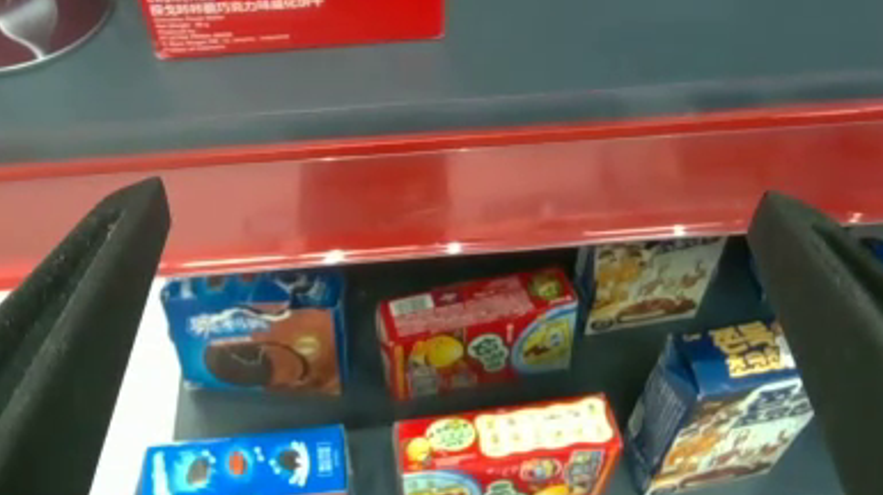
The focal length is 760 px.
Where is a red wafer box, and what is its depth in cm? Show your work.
Location: (478, 333)
Opposite edges: (381, 349), (573, 317)
Span in pixels = √((573 - 381)² + (349 - 317)²) = 195 px
Physical span ≈ 12.2 cm
Depth = focal length · physical span / span in pixels = 760 · 12.2 / 195 = 47.5 cm
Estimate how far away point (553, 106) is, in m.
0.206
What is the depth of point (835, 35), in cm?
22.7
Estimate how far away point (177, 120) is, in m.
0.199
